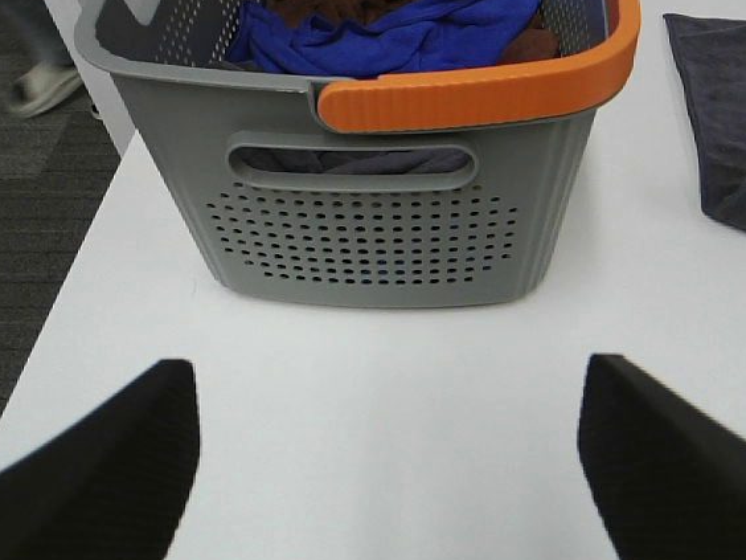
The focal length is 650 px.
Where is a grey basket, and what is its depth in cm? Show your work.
Pixel: (464, 237)
Endpoints: (81, 17), (545, 271)
Size in the image = √((545 − 81)² + (271 − 17)²) = 529 px
Physical size ≈ 28.7 cm
Distance from the camera = focal length × physical size / size in the image = 650 × 28.7 / 529 = 35.3 cm
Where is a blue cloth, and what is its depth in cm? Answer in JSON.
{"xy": [462, 25], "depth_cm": 54.3}
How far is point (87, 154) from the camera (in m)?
1.56
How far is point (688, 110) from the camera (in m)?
0.54
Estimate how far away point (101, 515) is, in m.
0.08
